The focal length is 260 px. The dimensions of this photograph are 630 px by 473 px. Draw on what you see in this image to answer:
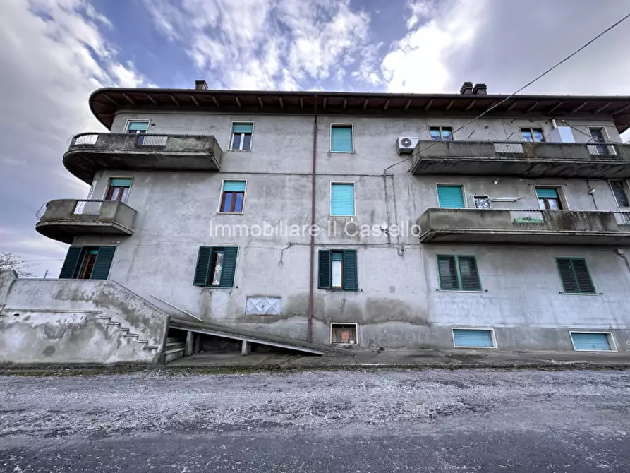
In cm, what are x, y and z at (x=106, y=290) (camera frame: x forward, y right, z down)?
(742, -607, 157)

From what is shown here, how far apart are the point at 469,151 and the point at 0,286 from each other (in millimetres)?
16840

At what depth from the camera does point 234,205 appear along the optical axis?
11.2 metres

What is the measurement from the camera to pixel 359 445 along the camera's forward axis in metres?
2.89

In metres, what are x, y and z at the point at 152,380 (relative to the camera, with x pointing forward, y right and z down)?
(5.71, -3.63, 3.22)

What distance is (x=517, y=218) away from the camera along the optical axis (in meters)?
9.73

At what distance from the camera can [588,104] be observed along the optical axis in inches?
468

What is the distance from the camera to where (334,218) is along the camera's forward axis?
10.9 m

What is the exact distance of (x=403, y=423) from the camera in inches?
135

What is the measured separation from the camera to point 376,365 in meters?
6.99

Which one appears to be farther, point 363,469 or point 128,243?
point 128,243

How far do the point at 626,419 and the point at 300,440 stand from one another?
4.65m

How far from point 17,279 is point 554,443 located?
41.1ft

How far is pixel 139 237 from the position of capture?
10469 millimetres

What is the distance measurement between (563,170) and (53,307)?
19151 mm

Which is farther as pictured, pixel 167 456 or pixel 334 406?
pixel 334 406

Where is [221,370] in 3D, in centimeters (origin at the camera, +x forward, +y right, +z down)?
(660, -241, 347)

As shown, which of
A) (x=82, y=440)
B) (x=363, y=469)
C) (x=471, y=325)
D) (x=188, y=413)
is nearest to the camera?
(x=363, y=469)

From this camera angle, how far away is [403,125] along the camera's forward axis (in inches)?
487

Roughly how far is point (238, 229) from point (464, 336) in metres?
9.67

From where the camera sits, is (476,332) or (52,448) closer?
(52,448)

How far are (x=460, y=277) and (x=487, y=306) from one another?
1358 mm

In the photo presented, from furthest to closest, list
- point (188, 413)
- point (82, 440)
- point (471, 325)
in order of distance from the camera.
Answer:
point (471, 325) > point (188, 413) > point (82, 440)
